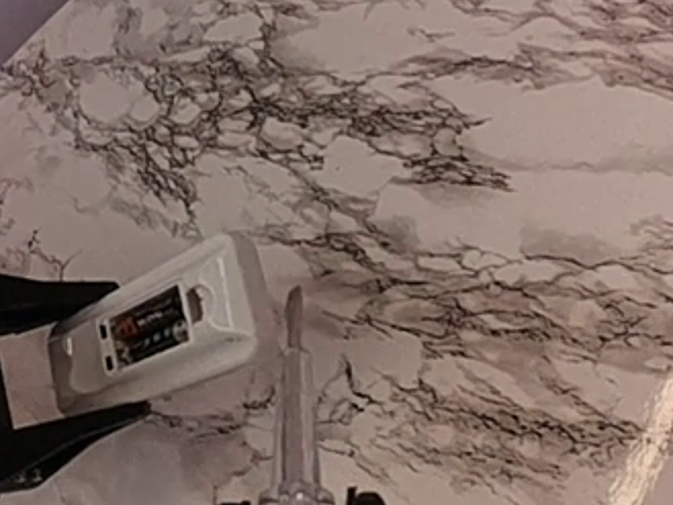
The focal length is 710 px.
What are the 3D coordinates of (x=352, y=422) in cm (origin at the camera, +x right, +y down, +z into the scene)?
(0.9, 8.4, 34.3)

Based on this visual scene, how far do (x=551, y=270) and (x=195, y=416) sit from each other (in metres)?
0.202

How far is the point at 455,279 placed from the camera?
0.370m

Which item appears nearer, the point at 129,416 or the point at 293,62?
the point at 129,416

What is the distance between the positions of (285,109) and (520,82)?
0.164 m

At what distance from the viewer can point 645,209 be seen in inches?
14.04

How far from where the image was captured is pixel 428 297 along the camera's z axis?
370 millimetres

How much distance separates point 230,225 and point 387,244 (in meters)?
0.105

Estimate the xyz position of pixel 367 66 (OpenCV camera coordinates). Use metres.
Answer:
(0.022, -0.131, 0.485)

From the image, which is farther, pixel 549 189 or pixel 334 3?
pixel 334 3

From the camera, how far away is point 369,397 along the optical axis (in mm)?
348

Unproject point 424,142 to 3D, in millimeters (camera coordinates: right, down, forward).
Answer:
(55, -68, 431)

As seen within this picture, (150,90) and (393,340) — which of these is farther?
(150,90)

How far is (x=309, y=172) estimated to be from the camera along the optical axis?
0.445m

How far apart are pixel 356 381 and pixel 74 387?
13.9cm

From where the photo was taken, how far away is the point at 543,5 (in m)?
0.469

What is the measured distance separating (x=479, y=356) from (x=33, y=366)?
0.273 metres

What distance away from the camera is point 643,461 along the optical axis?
0.288 meters

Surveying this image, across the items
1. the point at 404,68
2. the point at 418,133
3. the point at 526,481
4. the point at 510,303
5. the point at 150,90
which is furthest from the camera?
the point at 150,90

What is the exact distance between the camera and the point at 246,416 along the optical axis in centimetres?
36.0

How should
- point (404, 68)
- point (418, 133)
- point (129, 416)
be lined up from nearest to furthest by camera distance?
point (129, 416) < point (418, 133) < point (404, 68)

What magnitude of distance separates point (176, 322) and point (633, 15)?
0.369 metres

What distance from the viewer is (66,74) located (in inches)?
23.87
